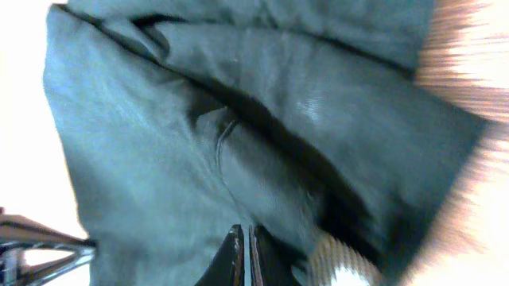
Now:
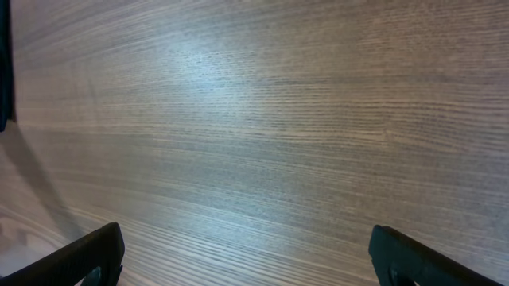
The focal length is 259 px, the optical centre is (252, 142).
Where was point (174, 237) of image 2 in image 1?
out of view
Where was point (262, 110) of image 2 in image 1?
out of view
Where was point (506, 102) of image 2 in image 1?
out of view
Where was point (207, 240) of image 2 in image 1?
out of view
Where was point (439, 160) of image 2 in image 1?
out of view
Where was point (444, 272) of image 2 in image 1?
on the gripper
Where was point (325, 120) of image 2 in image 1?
out of view
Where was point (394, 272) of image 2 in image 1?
on the gripper
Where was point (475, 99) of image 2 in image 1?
out of view
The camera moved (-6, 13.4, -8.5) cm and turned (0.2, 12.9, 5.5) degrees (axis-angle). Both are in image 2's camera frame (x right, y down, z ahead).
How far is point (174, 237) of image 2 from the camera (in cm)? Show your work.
Match in image 1: out of view, so can't triangulate
Depth by eye ≈ 33.0 cm
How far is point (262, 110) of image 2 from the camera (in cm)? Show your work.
Match in image 1: out of view, so can't triangulate
Depth by eye ≈ 24.2 cm
